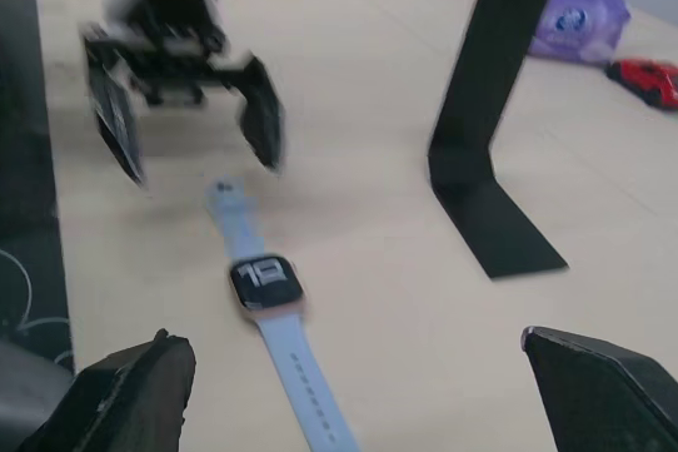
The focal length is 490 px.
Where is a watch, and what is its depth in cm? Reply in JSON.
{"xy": [269, 291], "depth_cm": 25.5}
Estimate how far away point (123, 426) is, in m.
0.065
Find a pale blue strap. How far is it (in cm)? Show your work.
Position in the image: (335, 450)
Opposite edges: (299, 420), (336, 403)
Size in pixels = sqrt((336 - 299)**2 + (420 - 403)**2) = 41 px
Actual size ~ 1.8 cm
Distance from the camera = focal length * actual size / size in pixels = 490 * 1.8 / 41 = 21.5 cm
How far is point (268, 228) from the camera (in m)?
0.301
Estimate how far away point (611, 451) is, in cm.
7.3
